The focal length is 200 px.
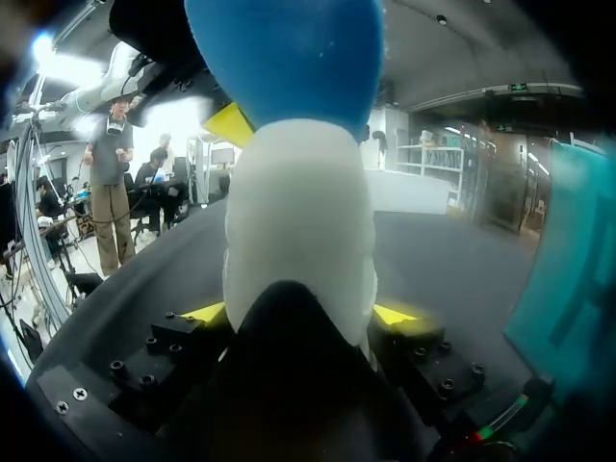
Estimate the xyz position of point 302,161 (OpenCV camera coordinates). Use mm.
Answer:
(0, -25, 67)

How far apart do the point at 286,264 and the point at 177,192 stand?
2.331 m

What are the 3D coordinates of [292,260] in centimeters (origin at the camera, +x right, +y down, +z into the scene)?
(-0.3, 0.9, 7.0)

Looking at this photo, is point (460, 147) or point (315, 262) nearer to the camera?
point (315, 262)

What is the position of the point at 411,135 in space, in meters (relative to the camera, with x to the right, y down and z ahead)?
(2.787, -2.500, 4.179)

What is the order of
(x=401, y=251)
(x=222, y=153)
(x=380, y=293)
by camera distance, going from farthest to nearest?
(x=222, y=153), (x=401, y=251), (x=380, y=293)

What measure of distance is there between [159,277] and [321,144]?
0.206 m

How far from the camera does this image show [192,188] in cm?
196.2

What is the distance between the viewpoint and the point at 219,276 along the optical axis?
187 mm

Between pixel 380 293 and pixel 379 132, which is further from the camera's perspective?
pixel 379 132

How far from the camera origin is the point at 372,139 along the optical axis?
4310 millimetres

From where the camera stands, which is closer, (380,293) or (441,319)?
(441,319)

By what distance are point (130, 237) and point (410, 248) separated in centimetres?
219.1

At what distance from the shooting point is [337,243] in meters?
0.071

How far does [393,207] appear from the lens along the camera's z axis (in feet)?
1.533

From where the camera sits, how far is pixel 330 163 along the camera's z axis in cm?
6.8

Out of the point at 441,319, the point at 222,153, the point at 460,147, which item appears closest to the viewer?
the point at 441,319

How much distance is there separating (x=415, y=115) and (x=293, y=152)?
18.299ft

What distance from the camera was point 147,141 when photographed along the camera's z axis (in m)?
2.694

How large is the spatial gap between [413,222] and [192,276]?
405 millimetres

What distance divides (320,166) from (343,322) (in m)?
0.060

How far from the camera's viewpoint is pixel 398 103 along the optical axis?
3884 mm

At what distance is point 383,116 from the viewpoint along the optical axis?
414.5 centimetres
